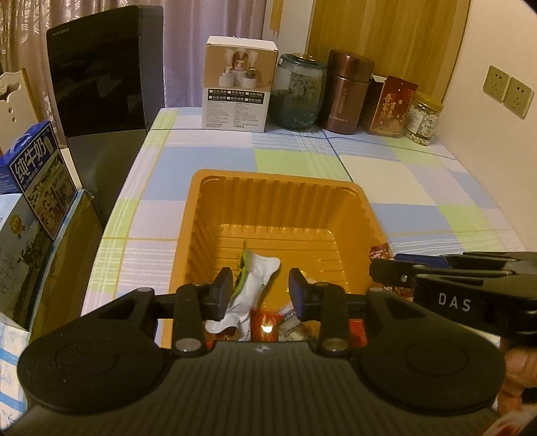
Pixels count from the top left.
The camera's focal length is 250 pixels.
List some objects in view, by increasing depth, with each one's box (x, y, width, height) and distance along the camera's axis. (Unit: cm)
red candy wrapper: [369, 243, 43, 58], 19.5 cm
red snack packet: [369, 243, 23, 17], 19.5 cm
red snack packet: [250, 309, 33, 33], 21.1 cm
white plastic wrapper: [205, 250, 76, 91], 25.9 cm
orange plastic basket: [170, 170, 216, 142], 33.6 cm
white brown product box: [202, 36, 76, 96], 41.7 cm
brown thermos: [317, 50, 57, 84], 47.4 cm
green glass jar: [268, 54, 58, 76], 48.2 cm
black electric appliance: [47, 5, 117, 221], 50.0 cm
jar with yellow lid: [405, 92, 38, 54], 55.8 cm

